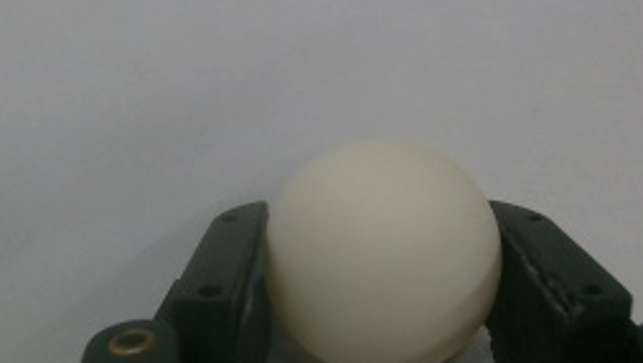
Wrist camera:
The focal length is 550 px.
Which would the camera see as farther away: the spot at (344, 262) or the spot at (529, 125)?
The spot at (529, 125)
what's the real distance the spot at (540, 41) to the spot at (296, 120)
7.9 centimeters
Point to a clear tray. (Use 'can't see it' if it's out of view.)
can't see it
